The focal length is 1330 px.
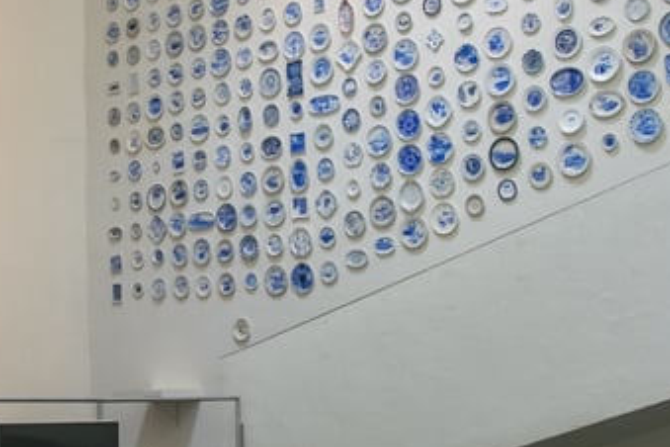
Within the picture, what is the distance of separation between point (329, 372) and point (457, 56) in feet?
8.48

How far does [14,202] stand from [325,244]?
342cm

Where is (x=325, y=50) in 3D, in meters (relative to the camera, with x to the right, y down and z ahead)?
(-0.08, -1.31, 10.12)

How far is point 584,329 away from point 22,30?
22.8ft

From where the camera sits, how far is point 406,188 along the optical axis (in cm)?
954

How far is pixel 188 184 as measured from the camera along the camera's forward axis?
36.0 ft

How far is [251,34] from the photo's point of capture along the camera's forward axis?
1066cm

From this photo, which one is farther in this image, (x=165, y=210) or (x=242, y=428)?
(x=165, y=210)

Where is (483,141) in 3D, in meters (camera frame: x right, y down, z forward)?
(1.00, -0.56, 9.20)

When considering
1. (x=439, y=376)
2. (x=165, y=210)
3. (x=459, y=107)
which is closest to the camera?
(x=439, y=376)

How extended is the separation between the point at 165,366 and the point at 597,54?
14.8 feet

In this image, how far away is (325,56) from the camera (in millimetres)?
10117

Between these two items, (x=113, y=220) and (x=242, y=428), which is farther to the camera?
(x=113, y=220)

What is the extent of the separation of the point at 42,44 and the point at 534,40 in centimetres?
506

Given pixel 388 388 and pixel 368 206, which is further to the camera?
pixel 368 206

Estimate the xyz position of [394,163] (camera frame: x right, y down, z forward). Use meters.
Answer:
(0.42, -0.43, 9.62)

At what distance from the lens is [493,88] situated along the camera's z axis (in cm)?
916

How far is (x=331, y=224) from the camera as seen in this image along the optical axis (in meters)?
9.95

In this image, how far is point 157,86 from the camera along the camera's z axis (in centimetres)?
1134

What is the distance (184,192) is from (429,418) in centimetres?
407

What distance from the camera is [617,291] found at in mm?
6911

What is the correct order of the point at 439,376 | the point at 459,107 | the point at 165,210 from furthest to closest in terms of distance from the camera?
the point at 165,210, the point at 459,107, the point at 439,376

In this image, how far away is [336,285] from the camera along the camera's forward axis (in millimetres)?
9891
